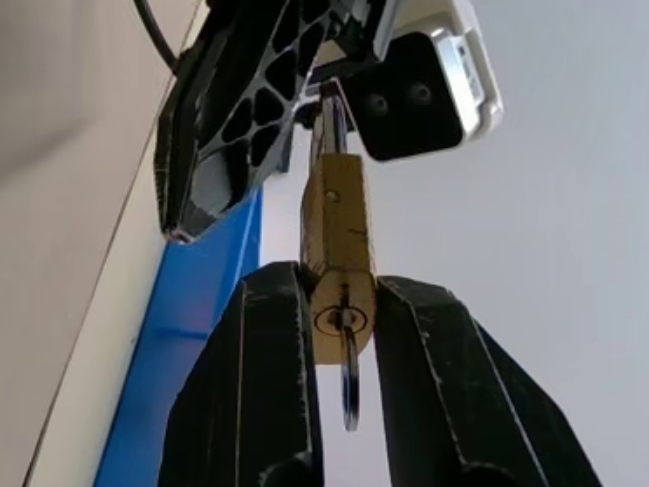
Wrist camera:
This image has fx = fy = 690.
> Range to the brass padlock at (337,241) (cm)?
roughly 10.3 cm
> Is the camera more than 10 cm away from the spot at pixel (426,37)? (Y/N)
Y
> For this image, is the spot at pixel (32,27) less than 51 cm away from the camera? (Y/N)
Y
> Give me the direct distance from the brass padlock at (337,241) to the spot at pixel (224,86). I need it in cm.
roughly 6.8 cm
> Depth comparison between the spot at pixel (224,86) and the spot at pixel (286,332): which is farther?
the spot at pixel (224,86)
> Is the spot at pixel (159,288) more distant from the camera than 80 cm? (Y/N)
N
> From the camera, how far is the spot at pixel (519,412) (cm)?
roughly 7.0 cm
